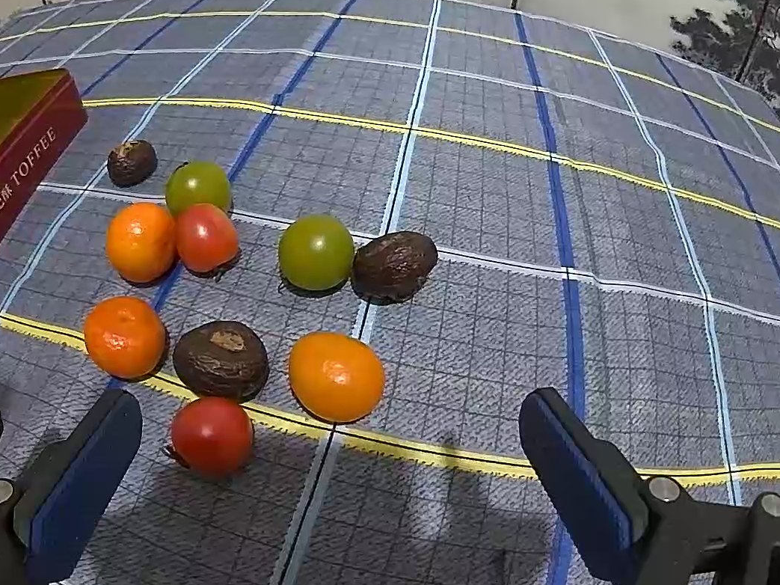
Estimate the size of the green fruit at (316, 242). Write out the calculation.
Physical size ≈ 3.6 cm
Edge pixels: (316, 215), (316, 291)
Size in pixels = 291 − 215 = 76 px
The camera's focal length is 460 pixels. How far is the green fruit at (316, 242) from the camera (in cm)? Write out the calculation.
Depth = focal length × physical size ÷ size in pixels = 460 × 3.6 ÷ 76 = 21.8 cm
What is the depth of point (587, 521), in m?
0.068
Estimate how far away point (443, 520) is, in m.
0.157
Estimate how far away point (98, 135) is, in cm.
33.4
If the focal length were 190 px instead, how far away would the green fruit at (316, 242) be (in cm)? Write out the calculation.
Depth = focal length × physical size ÷ size in pixels = 190 × 3.6 ÷ 76 = 9.0 cm
